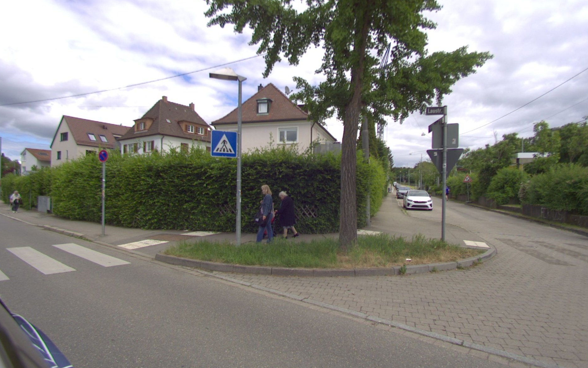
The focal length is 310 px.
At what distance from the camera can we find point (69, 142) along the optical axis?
4889 centimetres

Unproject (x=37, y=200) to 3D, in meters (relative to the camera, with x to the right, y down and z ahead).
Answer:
(-18.47, 1.19, 22.15)

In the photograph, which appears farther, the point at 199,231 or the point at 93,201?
the point at 93,201

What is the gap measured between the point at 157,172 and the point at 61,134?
170ft

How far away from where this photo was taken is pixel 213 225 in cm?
1075

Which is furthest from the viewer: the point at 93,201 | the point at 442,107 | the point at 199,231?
the point at 93,201

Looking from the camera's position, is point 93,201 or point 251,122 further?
point 251,122

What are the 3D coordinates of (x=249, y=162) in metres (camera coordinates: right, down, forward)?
(-1.51, -0.68, 10.49)

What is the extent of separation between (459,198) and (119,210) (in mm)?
36961

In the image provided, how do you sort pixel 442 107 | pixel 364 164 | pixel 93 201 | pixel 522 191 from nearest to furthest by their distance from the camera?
1. pixel 442 107
2. pixel 364 164
3. pixel 93 201
4. pixel 522 191

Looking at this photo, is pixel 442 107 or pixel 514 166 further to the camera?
pixel 514 166

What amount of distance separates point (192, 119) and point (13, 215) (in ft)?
84.8

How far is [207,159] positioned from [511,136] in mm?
26601

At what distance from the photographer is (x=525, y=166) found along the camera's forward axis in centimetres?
2413

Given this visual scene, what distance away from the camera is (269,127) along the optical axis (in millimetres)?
28025

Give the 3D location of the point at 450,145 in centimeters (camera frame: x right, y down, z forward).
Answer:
(383, -92, 771)

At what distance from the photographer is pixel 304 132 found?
1067 inches

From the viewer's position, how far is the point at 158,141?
3601 centimetres

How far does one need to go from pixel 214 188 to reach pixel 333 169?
4.04 metres

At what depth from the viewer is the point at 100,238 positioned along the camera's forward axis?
9.89 metres

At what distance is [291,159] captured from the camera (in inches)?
405

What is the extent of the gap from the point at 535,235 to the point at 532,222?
613cm

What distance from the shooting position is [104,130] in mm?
54011
